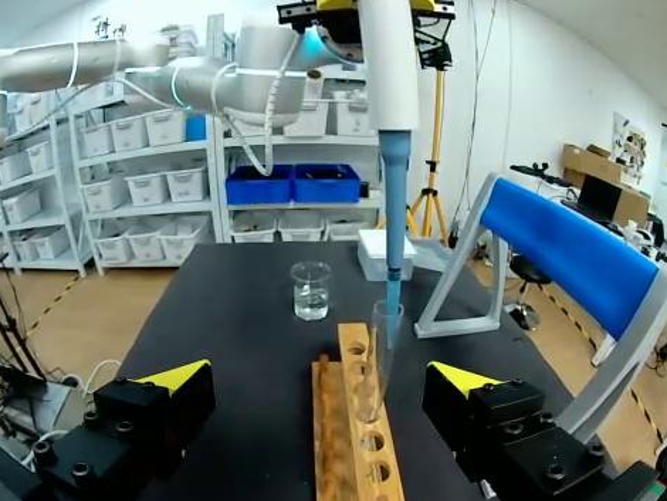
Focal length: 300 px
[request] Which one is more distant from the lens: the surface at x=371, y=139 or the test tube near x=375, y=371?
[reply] The surface at x=371, y=139 is further away.
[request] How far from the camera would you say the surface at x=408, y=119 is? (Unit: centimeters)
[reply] It's about 12.8 centimeters away.
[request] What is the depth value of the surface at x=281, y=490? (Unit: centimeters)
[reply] The camera is 23.2 centimeters from the surface at x=281, y=490.
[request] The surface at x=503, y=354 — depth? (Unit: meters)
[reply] That's 0.418 meters.
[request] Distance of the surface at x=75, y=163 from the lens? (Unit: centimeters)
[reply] The depth is 153.8 centimeters.
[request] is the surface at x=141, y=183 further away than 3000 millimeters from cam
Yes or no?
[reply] No.
